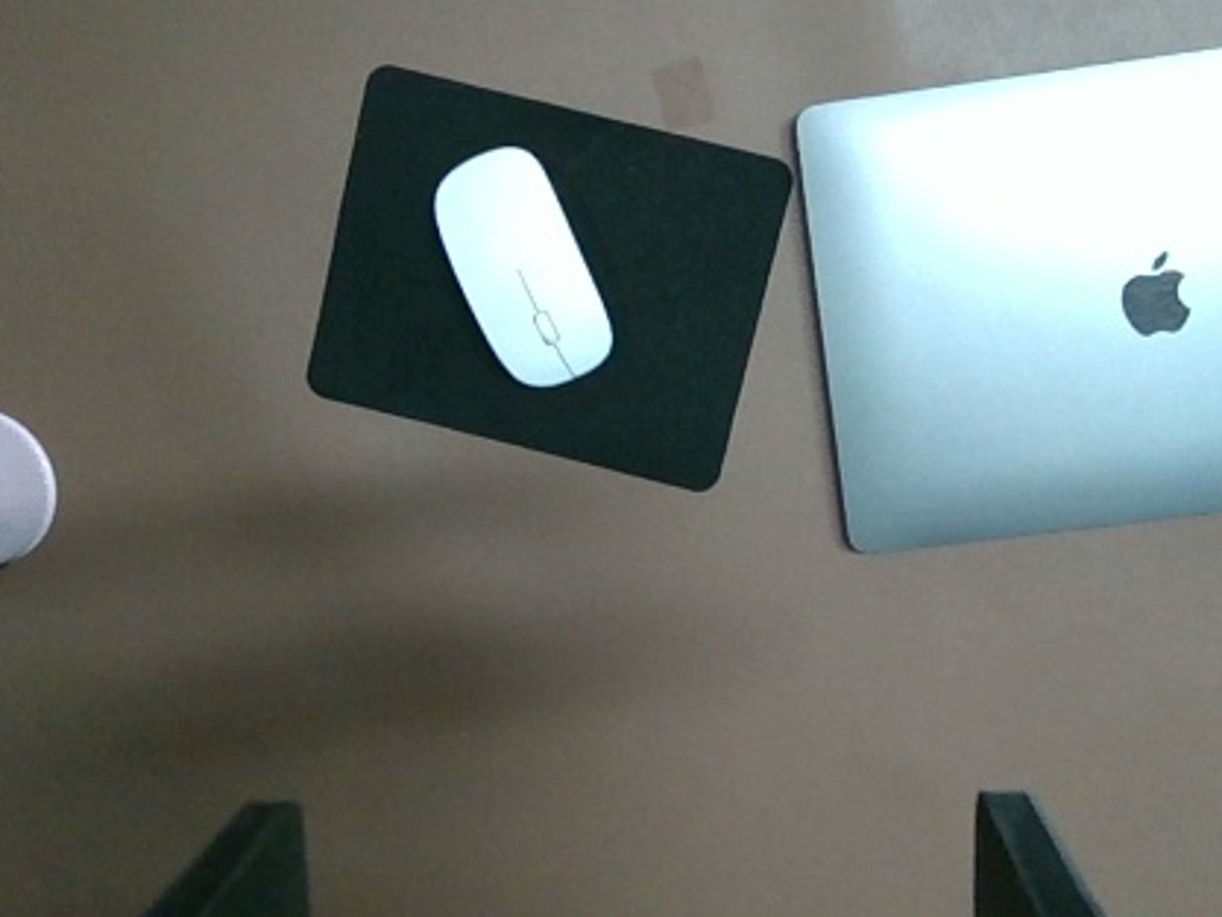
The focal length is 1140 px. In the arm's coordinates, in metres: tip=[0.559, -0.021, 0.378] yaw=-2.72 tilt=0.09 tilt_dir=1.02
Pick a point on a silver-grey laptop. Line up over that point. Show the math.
Silver-grey laptop: pixel (1173, 285)
Going straight down, the gripper lands at: (754, 415)
Error right in the picture ~ 0.193 m
Error up in the picture ~ 0.058 m
Picture right, in the arm's axes = (cos(yaw), sin(yaw)) = (cos(-2.72), sin(-2.72)) = (-0.912, -0.409)
Picture up, in the arm's axes = (-sin(yaw), cos(yaw)) = (0.409, -0.912)
Move = error right * picture right + error up * picture up = 0.193 * (-0.912, -0.409) + 0.058 * (0.409, -0.912) = (-0.152, -0.132) m
Goal = tip + move = (0.559, -0.021) + (-0.152, -0.132) = (0.407, -0.153) m
Distance to move = sqrt((-0.152)**2 + (-0.132)**2) = 0.201 m
Lined up to begin with (within 0.02 m)? 0.201 >= 0.02, so no
